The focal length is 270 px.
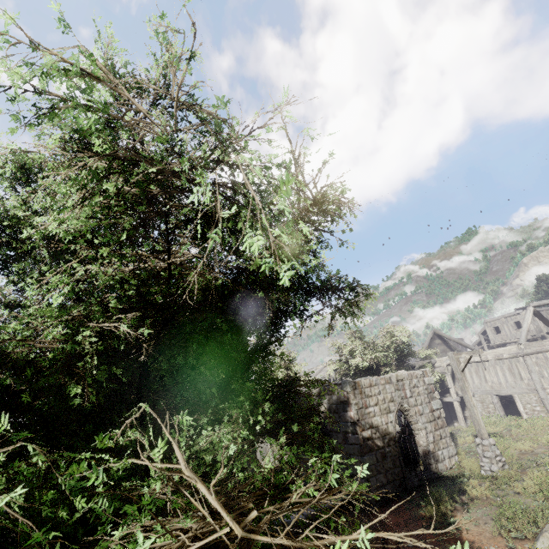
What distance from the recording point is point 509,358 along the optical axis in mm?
20812

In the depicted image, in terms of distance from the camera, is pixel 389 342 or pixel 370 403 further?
pixel 389 342

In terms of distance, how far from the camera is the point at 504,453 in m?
12.5

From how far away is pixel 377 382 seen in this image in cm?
1338

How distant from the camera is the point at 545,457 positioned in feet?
37.6

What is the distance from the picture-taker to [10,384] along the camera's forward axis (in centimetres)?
409

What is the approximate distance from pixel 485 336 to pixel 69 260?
1885 inches

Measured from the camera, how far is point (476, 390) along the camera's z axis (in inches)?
886

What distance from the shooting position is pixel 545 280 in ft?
244

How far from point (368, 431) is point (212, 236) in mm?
13294

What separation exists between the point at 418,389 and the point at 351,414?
468 centimetres

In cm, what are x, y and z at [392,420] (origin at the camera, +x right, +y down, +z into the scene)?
(552, 684, 1284)

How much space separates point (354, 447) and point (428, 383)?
5.94m

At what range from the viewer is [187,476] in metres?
1.57

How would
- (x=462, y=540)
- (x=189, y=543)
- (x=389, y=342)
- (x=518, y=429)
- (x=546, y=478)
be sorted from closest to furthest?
(x=189, y=543), (x=462, y=540), (x=546, y=478), (x=518, y=429), (x=389, y=342)

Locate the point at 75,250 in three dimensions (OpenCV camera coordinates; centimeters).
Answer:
(-343, -41, 472)

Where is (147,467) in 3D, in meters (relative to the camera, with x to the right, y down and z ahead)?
(-2.01, 3.07, 4.36)

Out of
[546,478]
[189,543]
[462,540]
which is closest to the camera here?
[189,543]

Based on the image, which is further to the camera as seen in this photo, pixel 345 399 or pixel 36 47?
pixel 345 399

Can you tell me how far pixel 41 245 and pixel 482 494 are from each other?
570 inches

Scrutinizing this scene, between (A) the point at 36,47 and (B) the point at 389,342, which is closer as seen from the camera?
(A) the point at 36,47

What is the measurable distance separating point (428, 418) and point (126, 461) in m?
16.2

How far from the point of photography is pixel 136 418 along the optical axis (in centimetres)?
431
